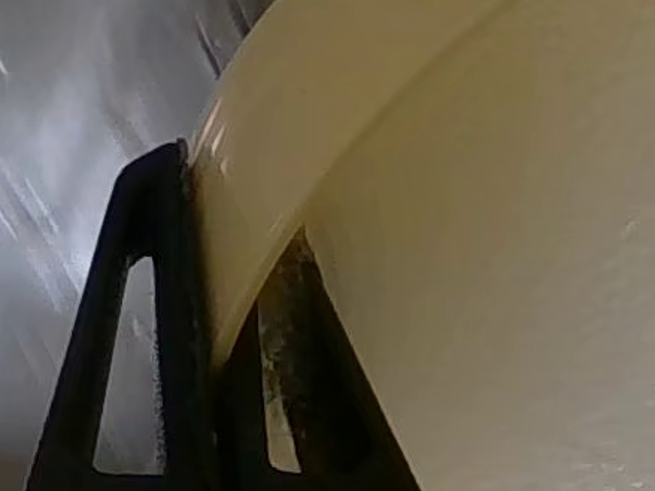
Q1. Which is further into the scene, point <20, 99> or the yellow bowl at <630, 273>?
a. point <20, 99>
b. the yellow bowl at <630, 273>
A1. a.

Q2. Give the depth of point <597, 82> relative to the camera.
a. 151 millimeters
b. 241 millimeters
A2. a.

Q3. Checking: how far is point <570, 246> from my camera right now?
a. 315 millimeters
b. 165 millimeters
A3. b.

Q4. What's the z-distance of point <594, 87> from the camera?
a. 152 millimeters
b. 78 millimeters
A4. a.

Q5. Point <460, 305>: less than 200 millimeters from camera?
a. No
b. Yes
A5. b.

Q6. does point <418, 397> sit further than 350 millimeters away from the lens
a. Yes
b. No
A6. b.

